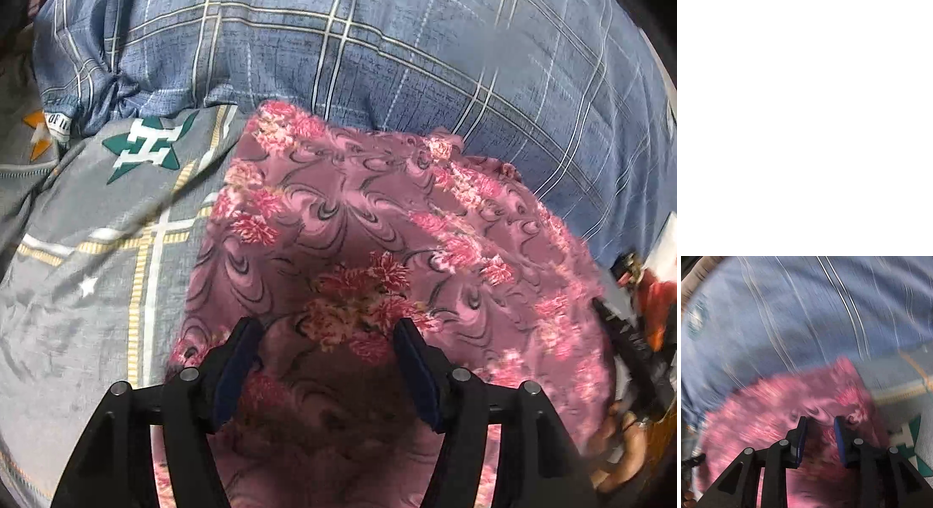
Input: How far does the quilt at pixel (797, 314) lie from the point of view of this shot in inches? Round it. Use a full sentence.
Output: The quilt at pixel (797, 314) is at a depth of 8 inches.
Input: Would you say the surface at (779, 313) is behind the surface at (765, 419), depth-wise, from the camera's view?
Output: Yes
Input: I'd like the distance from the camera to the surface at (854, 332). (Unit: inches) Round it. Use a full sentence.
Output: In this image, the depth of the surface at (854, 332) is roughly 8 inches.
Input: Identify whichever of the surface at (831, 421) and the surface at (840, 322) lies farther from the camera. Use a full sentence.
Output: Comparing the surface at (840, 322) and the surface at (831, 421), the more distant object is the surface at (840, 322).
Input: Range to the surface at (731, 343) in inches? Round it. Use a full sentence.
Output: From the lens, the surface at (731, 343) is about 10 inches away.
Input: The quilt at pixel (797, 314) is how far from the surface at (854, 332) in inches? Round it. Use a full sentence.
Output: The segment joining the surface at (854, 332) and the quilt at pixel (797, 314) has a length of 5 inches.
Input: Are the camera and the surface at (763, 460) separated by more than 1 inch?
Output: Yes
